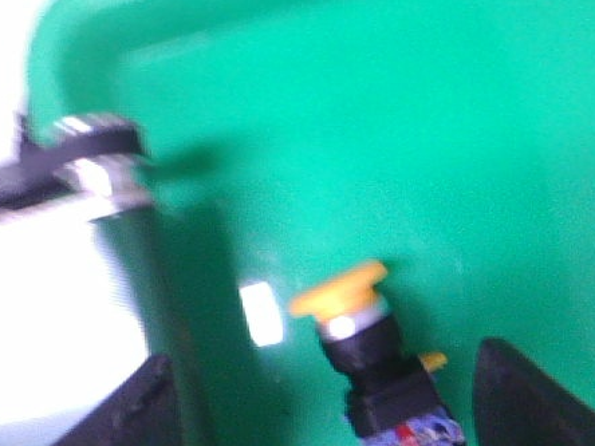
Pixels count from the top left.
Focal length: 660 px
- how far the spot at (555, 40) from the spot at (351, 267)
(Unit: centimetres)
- The distance separating the spot at (555, 40) and the spot at (351, 267) is roughly 12 centimetres.
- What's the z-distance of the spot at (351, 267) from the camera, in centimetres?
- The camera is separated from the spot at (351, 267) by 25 centimetres.
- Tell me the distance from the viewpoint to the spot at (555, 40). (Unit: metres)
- The spot at (555, 40) is at a depth of 0.25 metres.
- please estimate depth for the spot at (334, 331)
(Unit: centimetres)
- The spot at (334, 331) appears at a camera distance of 22 centimetres.
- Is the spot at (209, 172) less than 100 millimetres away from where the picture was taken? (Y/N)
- N
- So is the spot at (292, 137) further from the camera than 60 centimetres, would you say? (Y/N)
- N
